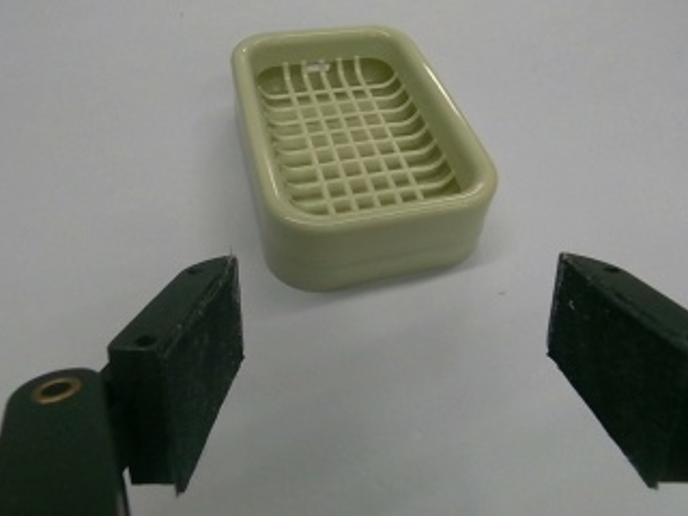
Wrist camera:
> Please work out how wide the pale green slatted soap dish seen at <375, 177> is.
8.4 cm or so.
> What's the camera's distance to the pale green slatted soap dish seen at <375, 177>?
The camera is 18.1 cm from the pale green slatted soap dish seen at <375, 177>.
